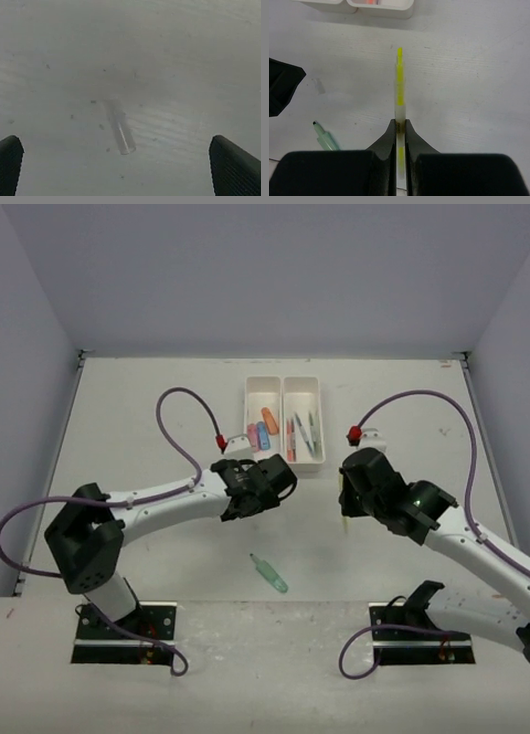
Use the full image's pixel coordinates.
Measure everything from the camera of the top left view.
Query: Between the spot at pixel (22,40) and the spot at pixel (157,169), how far is it, in cm?
Result: About 11.3 centimeters
Query: Measure the spot at pixel (142,123) to the spot at pixel (205,32), straight line. [cm]
Result: About 6.5 centimeters
Query: If I drew a straight line from the spot at pixel (149,94) to the spot at pixel (172,63), how long would it be, in cm?
Result: About 2.3 centimeters
Query: How far back from the lens is the spot at pixel (149,94), in cm?
Result: About 22.3 centimeters
Query: If I'm looking through this camera, how far away is the spot at pixel (22,40), in cm?
Result: About 21.0 centimeters
Query: How far from the camera would you say the spot at pixel (205,32) is, in cm?
Result: About 21.7 centimeters
